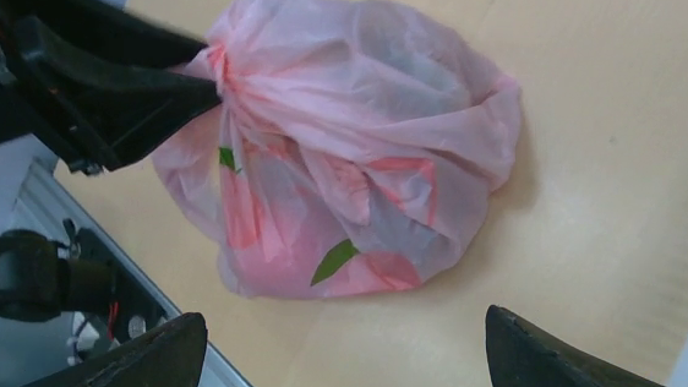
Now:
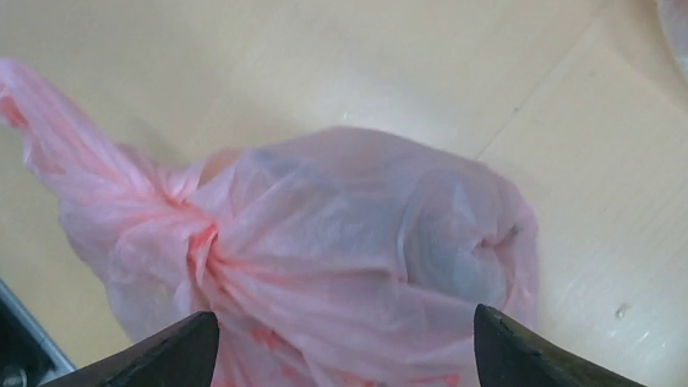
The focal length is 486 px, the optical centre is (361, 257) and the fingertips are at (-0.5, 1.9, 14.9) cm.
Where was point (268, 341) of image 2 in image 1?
[281, 154]
